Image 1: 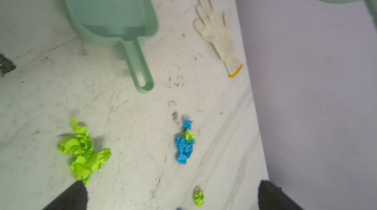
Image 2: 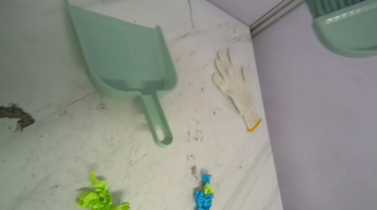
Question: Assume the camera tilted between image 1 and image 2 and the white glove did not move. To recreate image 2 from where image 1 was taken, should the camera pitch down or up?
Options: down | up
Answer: up

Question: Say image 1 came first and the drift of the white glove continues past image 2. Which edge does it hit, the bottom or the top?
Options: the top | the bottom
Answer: the bottom

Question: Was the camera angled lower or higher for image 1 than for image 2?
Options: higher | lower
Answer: lower

